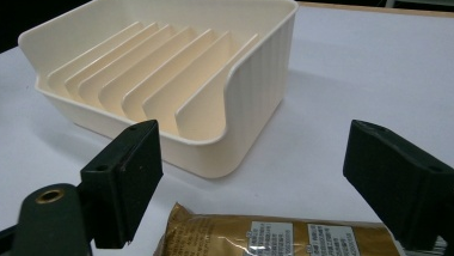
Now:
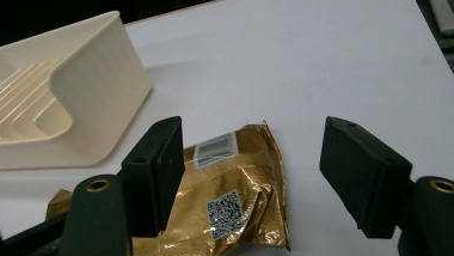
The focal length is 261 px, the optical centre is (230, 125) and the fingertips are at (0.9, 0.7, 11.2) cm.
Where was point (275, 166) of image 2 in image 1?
out of view
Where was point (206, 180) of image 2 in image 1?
out of view
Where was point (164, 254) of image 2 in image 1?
out of view
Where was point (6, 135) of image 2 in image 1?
[128, 112]
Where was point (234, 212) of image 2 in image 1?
out of view
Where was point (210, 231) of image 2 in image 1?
out of view
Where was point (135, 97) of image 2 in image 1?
[270, 108]
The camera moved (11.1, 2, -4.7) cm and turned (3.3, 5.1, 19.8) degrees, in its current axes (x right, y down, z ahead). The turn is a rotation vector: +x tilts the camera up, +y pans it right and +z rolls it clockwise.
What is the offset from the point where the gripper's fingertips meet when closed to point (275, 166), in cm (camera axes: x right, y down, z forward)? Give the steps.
In image 1: out of view, so can't triangulate
Depth by eye ~ 16.0 cm
Right of the camera = (x - centre x) * depth / focal length = (275 - 230) * 16.0 / 261 = 2.8 cm
Down from the camera = (y - centre y) * depth / focal length = (166 - 125) * 16.0 / 261 = 2.5 cm
From the fingertips = (right, down, depth) - fingertips = (2.8, 2.5, 16.0) - (0.9, 0.7, 11.2) = (1.9, 1.8, 4.8) cm
Between the fingers? no
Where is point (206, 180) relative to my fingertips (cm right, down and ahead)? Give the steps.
In image 1: out of view, so can't triangulate
Depth by eye ~ 15.9 cm
Right of the camera = (x - centre x) * depth / focal length = (206 - 230) * 15.9 / 261 = -1.5 cm
Down from the camera = (y - centre y) * depth / focal length = (180 - 125) * 15.9 / 261 = 3.4 cm
From the fingertips = (right, down, depth) - fingertips = (-1.5, 3.4, 15.9) - (0.9, 0.7, 11.2) = (-2.4, 2.7, 4.7) cm
Between the fingers? no
